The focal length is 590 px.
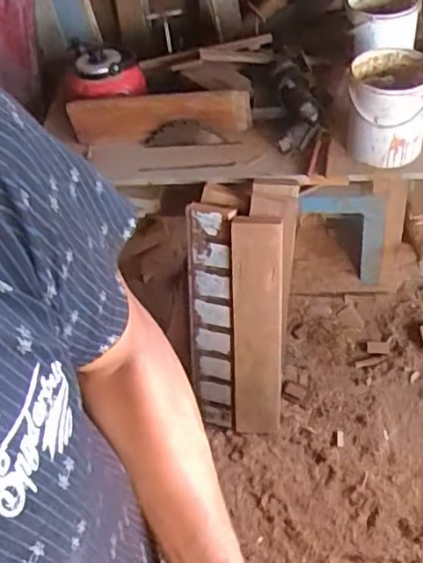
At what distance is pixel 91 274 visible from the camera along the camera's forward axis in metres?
0.33

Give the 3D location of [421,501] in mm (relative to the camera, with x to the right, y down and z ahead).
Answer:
(523, 547, 1402)

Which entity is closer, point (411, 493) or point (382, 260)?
point (411, 493)

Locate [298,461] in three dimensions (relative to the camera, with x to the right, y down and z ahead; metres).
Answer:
(0.229, 0.476, 1.518)

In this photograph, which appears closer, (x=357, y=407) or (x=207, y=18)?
(x=357, y=407)

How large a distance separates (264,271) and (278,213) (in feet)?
0.44

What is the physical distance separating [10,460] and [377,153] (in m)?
1.22

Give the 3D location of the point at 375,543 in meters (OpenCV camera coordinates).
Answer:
(0.398, 0.635, 1.369)

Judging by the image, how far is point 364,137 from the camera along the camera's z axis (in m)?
1.33

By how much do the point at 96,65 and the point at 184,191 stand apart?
419mm

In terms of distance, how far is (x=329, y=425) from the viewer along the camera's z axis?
1579 millimetres

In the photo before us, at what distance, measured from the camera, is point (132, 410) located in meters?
0.47

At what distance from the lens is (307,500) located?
4.691ft

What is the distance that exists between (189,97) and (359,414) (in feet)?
3.07

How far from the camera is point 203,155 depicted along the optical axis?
1504mm

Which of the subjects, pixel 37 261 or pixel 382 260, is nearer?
pixel 37 261

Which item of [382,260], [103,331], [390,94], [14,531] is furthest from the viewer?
[382,260]

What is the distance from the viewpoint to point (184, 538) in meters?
0.46

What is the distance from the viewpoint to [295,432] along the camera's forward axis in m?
1.56

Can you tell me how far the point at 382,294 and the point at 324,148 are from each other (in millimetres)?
567

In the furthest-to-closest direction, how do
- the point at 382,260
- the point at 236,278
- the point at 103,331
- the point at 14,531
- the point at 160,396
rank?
the point at 382,260 → the point at 236,278 → the point at 160,396 → the point at 103,331 → the point at 14,531

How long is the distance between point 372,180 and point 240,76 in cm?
45.5

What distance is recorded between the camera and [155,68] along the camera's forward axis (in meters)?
1.65
